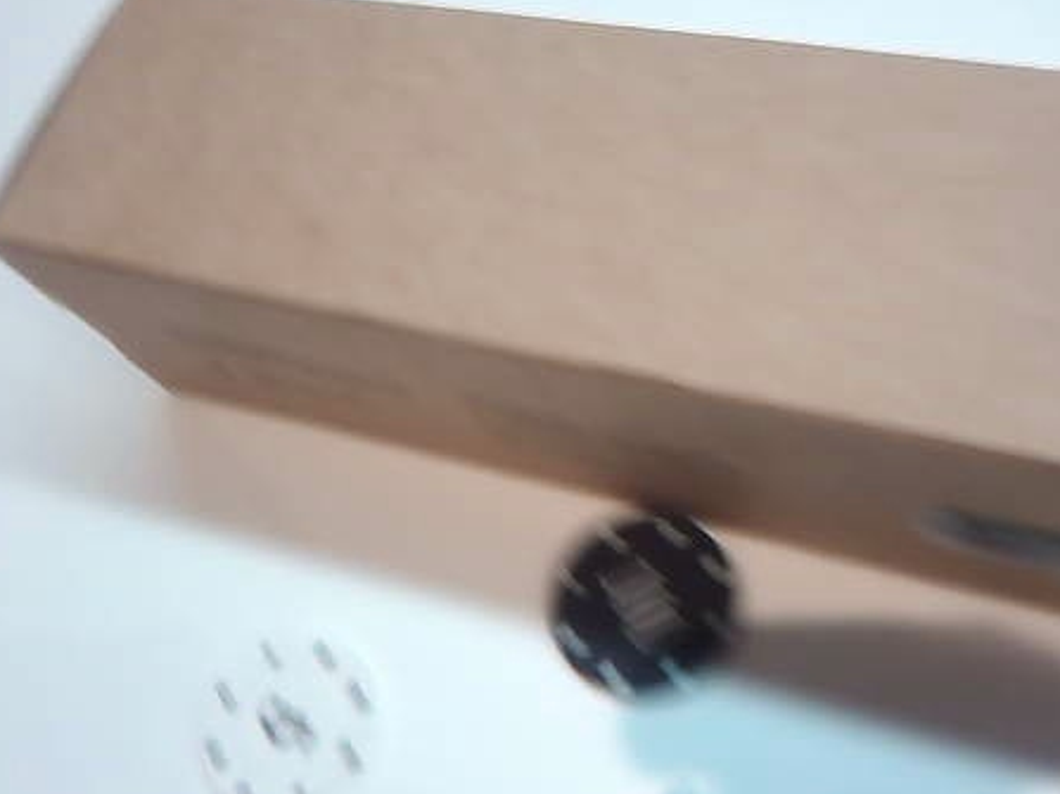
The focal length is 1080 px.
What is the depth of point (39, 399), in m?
0.269
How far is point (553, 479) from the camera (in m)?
0.224
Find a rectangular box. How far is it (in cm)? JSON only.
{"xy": [975, 325], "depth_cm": 14.7}
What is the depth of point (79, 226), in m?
0.192
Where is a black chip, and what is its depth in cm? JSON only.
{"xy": [643, 593], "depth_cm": 21.4}
